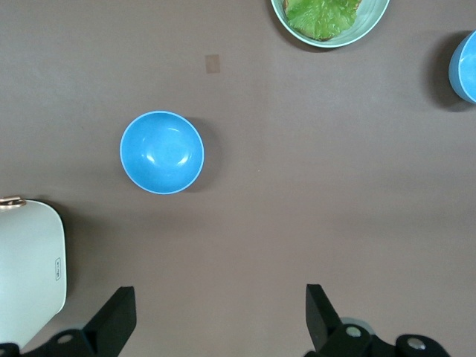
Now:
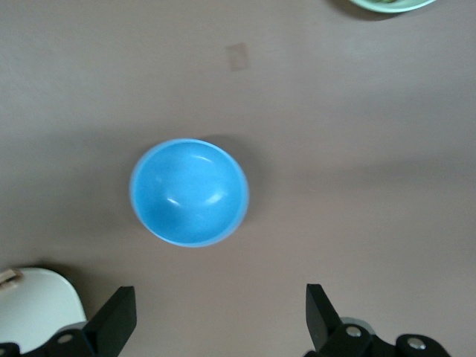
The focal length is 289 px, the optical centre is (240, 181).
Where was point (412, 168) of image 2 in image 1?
[336, 164]
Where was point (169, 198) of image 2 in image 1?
[148, 156]
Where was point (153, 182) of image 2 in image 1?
[138, 142]
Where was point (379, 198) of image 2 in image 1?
[310, 185]
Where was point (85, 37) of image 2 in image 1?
[108, 34]
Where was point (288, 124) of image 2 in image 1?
[244, 116]
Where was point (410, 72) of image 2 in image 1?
[336, 91]
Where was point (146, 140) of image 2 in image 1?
[138, 113]
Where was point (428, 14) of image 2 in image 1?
[349, 53]
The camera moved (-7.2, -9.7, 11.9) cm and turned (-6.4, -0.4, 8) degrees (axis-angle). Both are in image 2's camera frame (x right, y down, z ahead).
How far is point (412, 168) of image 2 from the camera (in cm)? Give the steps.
Same point in image 1: (336, 164)
Lens distortion: small
Without the rotation = (336, 164) rotated by (6.4, 0.4, -8) degrees = (334, 118)
Disparity in x = 334 - 412 = -78 px
Pixels from centre = 334 - 240 = 94 px
Depth = (focal length × move right - pixels from centre × move ahead) / disparity = (289 × (-7.2) - 94 × 11.9) / (-78) = (-2080.8 - 1118.6) / (-78) = -3199.4 / (-78) = 41.0 cm
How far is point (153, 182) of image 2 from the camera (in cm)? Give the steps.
Same point in image 1: (138, 142)
Lens distortion: small
Without the rotation = (138, 142) rotated by (6.4, 0.4, -8) degrees = (132, 124)
Disparity in y = 124 - 182 = -58 px
Pixels from centre = 124 - 181 = -57 px
Depth = (focal length × move down - pixels from centre × move ahead) / disparity = (289 × (-9.7) - (-57) × 11.9) / (-58) = (-2803.3 - (-678.3)) / (-58) = -2125 / (-58) = 36.6 cm
